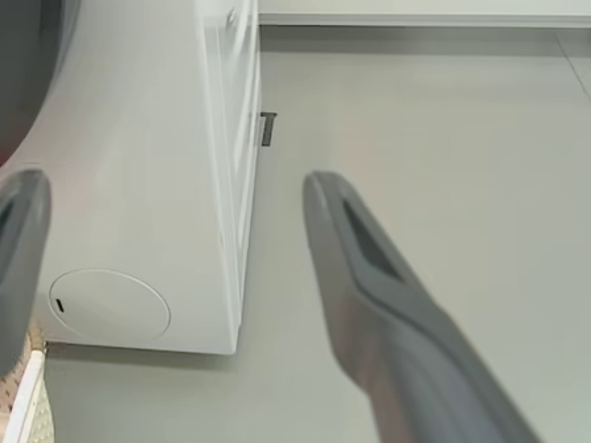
Estimate the camera's range to the spot at (566, 429). Use inches.
23.5 inches

Say whether the spot at (454, 200) is located less than 17 inches from the camera that shot this. Answer yes or no.
no

Less than 10 inches between the lens and the spot at (144, 381)? Answer yes or no.
no

